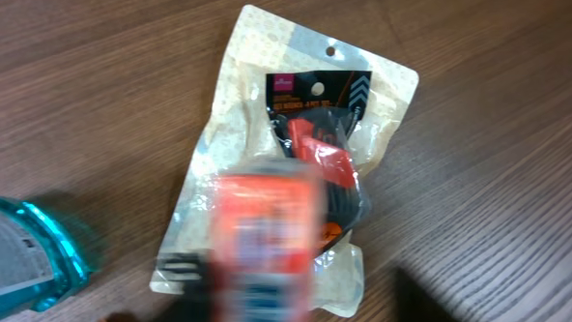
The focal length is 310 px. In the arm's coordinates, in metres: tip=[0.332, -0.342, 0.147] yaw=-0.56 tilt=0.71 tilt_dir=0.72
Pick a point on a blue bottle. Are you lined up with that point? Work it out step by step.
Blue bottle: at (43, 269)
Spot straight below the gripper: (292, 272)
Error right in the picture ~ -0.117 m
Error up in the picture ~ -0.006 m
Picture right, in the arm's axes = (cos(yaw), sin(yaw)) = (cos(-0.56), sin(-0.56)) = (0.847, -0.531)
Picture up, in the arm's axes = (-sin(yaw), cos(yaw)) = (0.531, 0.847)
Move = error right * picture right + error up * picture up = -0.117 * (0.847, -0.531) + (-0.006) * (0.531, 0.847) = (-0.102, 0.057) m
New position = tip + move = (0.332, -0.342) + (-0.102, 0.057) = (0.230, -0.285) m
Length of the move = sqrt((-0.102)**2 + 0.057**2) = 0.117 m
Lined up (within 0.02 m)? 0.117 >= 0.02, so no
